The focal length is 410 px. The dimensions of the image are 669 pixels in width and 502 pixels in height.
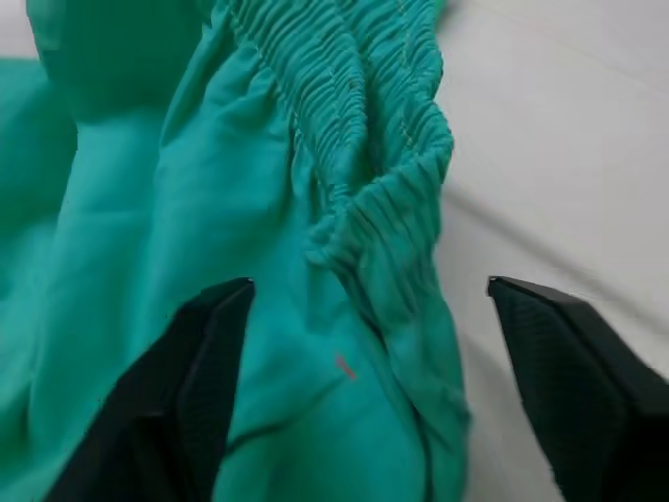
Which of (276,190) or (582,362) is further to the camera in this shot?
(276,190)

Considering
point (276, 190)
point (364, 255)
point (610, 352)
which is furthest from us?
point (276, 190)

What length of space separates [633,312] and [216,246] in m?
0.152

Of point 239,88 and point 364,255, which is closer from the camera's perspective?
point 364,255

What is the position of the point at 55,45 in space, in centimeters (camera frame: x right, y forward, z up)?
(-10.5, 15.6, 7.9)

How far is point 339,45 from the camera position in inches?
4.68

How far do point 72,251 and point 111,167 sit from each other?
0.038 m

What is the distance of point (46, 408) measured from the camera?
0.370ft

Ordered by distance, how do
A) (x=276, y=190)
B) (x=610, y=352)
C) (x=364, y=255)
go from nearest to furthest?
(x=610, y=352) < (x=364, y=255) < (x=276, y=190)

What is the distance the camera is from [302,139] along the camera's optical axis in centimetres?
13.1

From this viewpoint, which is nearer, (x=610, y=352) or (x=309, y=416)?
(x=610, y=352)

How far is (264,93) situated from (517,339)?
0.353ft

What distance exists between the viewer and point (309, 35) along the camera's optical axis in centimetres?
12.7

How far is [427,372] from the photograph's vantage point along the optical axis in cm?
9.6

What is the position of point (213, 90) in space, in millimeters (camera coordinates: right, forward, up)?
(-40, 142, 56)

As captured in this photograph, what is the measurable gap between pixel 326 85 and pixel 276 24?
33 mm

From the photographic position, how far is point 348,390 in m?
0.107

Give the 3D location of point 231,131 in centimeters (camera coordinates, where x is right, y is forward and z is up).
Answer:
(-3.3, 13.8, 4.0)

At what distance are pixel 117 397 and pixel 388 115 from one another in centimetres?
8.6

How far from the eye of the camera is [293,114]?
0.134 meters

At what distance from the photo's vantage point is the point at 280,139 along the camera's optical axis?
0.450 feet

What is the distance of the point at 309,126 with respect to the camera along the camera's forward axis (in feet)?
0.416

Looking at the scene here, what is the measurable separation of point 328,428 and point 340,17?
11.4cm
